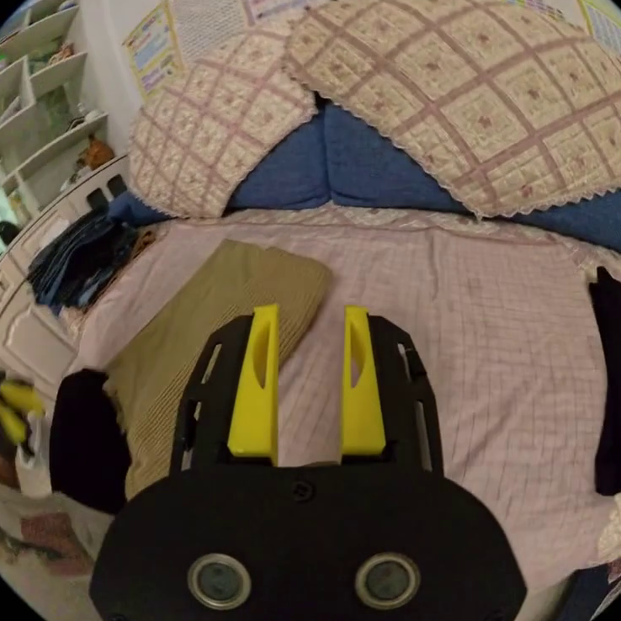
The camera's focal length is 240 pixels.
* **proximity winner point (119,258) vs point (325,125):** point (325,125)
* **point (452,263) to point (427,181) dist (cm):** 20.8
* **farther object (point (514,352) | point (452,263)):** point (452,263)
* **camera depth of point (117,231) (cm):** 71.9
